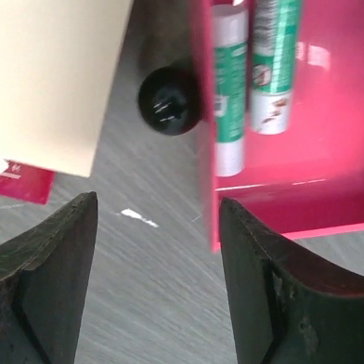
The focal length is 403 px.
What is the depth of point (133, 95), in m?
0.20
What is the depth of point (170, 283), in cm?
28.9
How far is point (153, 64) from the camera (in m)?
0.19
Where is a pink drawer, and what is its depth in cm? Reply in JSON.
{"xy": [362, 73], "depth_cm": 20.3}
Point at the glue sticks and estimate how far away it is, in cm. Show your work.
Location: (274, 27)
Edge pixels: (253, 34), (298, 39)
Apparent span = sqrt((298 - 253)^2 + (39 - 34)^2) = 45 px
Real span ≈ 1.9 cm
Distance = focal length * real span / apparent span = 403 * 1.9 / 45 = 17.0 cm
